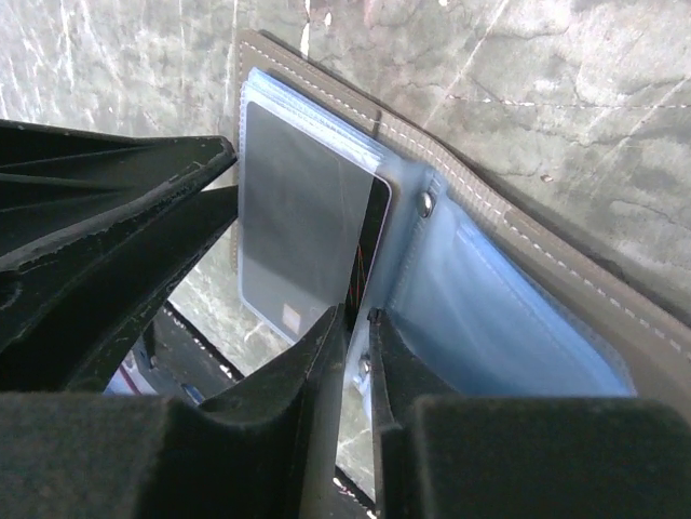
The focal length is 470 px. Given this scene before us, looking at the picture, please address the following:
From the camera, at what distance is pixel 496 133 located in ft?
0.338

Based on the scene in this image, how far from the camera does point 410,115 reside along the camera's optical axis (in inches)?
4.63

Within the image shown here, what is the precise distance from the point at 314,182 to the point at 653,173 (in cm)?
8.6

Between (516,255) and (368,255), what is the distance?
0.138ft

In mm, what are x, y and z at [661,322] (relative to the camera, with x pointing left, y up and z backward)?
(-64, -13, -90)

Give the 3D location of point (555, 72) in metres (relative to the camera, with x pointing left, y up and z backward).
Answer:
(-0.041, 0.037, -0.089)

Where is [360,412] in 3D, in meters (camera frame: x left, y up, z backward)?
(-0.006, -0.063, -0.194)

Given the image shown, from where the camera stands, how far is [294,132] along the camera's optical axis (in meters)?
0.135

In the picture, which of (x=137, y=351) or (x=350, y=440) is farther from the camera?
(x=137, y=351)

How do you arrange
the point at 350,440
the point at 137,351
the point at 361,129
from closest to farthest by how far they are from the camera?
the point at 361,129 < the point at 350,440 < the point at 137,351

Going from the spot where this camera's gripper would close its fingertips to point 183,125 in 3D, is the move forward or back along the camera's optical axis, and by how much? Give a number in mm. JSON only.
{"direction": "forward", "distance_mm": 54}

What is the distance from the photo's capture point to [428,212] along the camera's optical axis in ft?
0.397

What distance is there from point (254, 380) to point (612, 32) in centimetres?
9.0

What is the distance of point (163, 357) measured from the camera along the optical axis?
1.173ft

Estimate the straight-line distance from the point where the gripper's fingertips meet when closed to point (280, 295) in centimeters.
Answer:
3.8

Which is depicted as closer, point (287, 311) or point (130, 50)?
point (287, 311)

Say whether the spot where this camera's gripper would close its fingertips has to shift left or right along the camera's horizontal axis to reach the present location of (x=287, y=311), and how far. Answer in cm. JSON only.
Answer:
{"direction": "left", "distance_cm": 2.5}

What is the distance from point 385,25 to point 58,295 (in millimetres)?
104

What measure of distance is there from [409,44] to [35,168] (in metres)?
0.114

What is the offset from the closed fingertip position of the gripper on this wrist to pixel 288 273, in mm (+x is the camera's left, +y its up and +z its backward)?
(23, 13, -15)

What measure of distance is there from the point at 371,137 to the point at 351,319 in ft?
0.186

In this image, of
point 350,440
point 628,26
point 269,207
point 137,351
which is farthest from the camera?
point 137,351

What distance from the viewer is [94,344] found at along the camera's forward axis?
0.140 meters

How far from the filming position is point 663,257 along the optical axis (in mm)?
88

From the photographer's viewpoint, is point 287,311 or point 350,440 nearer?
point 287,311

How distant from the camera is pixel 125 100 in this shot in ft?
0.770

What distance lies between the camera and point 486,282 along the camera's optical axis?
115 mm
